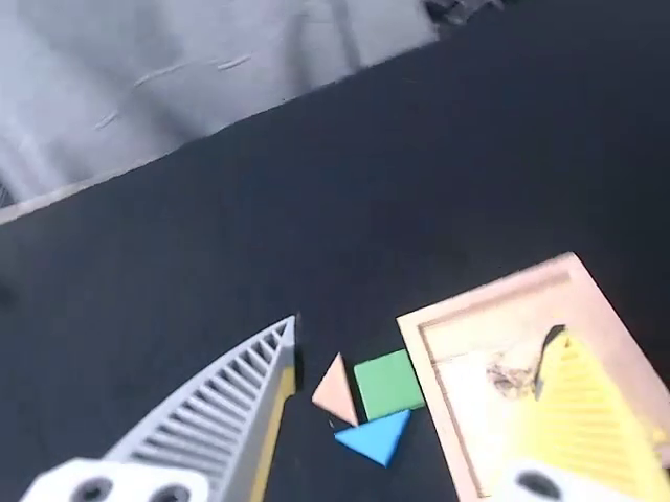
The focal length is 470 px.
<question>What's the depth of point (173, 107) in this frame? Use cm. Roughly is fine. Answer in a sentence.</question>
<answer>From the lens, point (173, 107) is about 55 centimeters away.</answer>
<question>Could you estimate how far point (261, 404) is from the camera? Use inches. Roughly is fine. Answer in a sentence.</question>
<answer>The distance between the lens and point (261, 404) is 4 inches.</answer>
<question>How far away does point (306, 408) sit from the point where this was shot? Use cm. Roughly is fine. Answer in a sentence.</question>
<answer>The depth of point (306, 408) is 30 centimeters.</answer>
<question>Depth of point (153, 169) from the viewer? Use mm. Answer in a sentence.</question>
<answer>Point (153, 169) appears at a camera distance of 478 millimeters.</answer>
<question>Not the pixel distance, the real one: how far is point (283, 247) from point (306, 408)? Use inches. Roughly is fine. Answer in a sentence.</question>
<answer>Measured in 3D, the distance from point (283, 247) to point (306, 408) is 5 inches.</answer>
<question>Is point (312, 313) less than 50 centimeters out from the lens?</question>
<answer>yes</answer>
